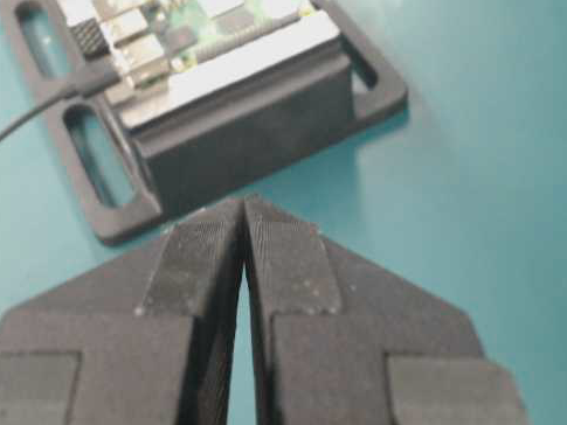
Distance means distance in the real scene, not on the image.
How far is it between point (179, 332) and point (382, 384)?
2.2 centimetres

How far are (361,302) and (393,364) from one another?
0.57 inches

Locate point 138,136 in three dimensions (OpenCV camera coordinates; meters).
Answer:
(-0.061, -0.032, 0.319)

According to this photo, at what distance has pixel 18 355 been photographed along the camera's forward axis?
7.7 centimetres

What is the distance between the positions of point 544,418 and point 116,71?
0.710ft

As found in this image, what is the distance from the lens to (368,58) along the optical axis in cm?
37.7

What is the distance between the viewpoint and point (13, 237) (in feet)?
1.16

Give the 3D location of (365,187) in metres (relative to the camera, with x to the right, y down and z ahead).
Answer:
(0.037, -0.011, 0.349)

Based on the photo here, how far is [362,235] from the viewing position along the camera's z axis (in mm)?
336

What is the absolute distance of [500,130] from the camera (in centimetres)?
35.2

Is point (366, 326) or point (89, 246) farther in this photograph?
point (89, 246)

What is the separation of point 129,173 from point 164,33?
6.8 cm

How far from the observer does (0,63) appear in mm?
412

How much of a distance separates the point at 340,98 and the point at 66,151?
0.13 m

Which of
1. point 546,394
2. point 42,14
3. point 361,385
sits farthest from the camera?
point 42,14

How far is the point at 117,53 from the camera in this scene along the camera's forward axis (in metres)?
0.33

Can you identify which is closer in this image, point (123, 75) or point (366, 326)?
point (366, 326)

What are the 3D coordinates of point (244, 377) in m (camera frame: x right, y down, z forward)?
(-0.016, 0.067, 0.309)

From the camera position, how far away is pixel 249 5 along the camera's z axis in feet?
1.18

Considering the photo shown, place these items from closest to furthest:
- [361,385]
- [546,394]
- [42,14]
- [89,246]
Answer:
1. [361,385]
2. [546,394]
3. [89,246]
4. [42,14]

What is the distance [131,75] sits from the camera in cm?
32.3

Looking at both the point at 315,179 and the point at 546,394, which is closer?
the point at 546,394
